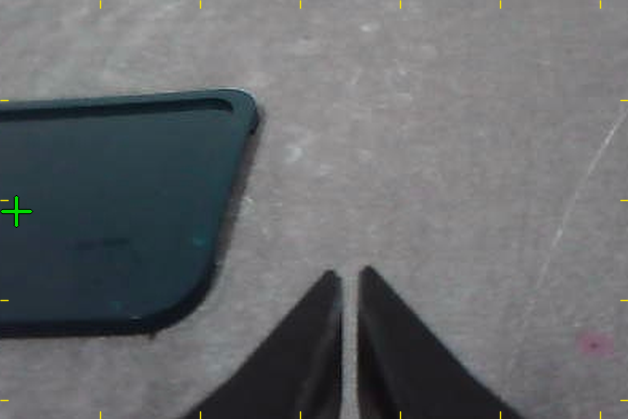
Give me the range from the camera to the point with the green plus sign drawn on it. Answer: 33.5 centimetres
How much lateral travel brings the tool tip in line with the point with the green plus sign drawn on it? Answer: left by 15.3 centimetres
